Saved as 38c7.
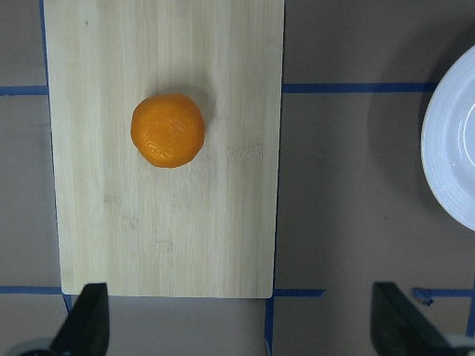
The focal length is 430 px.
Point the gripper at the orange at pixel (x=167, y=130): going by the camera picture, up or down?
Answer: up
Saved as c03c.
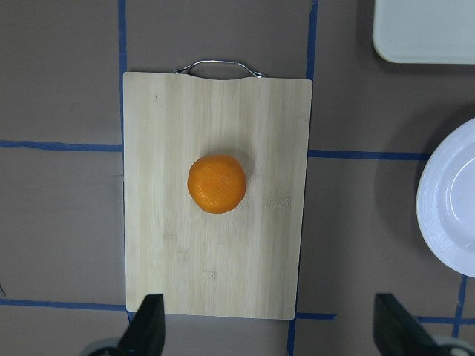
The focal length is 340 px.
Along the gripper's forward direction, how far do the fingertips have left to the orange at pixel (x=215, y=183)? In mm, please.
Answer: 233
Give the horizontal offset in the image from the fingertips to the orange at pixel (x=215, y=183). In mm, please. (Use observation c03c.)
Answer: 41 to the left
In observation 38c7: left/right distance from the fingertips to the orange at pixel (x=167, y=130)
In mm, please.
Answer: 45 to the left
